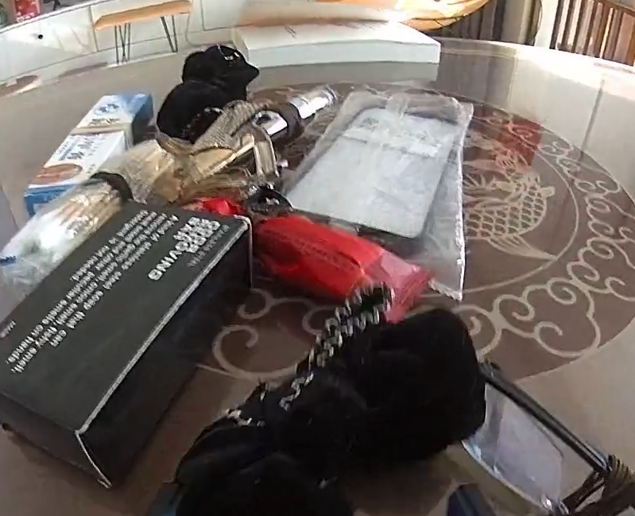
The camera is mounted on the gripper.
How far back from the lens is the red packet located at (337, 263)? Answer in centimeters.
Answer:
I'd estimate 17.5 cm.
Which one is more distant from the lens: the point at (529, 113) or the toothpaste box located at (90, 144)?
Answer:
The point at (529, 113) is the more distant one.
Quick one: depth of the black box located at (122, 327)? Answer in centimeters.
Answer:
13.4 cm or so.
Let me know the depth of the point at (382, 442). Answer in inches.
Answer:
Roughly 4.9 in from the viewpoint.
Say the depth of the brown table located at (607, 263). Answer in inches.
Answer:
Depth: 8.4 in.
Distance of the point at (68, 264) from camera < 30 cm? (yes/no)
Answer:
yes
